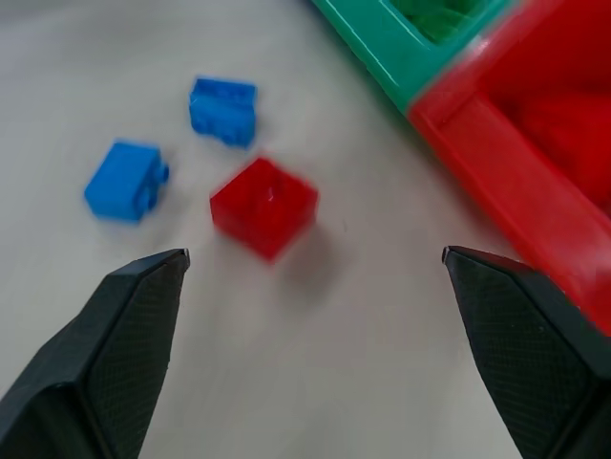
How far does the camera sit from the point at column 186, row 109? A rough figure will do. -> approx. 19 cm
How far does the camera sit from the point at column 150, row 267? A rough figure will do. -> approx. 8 cm
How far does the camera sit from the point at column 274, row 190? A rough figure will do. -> approx. 15 cm
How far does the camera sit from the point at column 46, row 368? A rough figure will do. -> approx. 6 cm
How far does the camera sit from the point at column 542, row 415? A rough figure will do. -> approx. 6 cm
